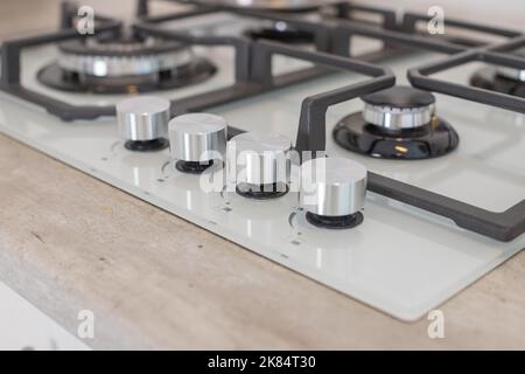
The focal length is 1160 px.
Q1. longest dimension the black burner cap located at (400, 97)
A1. 0.050 metres

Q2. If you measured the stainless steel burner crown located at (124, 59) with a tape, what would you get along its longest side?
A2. 0.109 metres

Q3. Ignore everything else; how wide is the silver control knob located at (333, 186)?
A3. 0.038 metres

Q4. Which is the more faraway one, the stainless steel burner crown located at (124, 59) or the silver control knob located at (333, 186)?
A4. the stainless steel burner crown

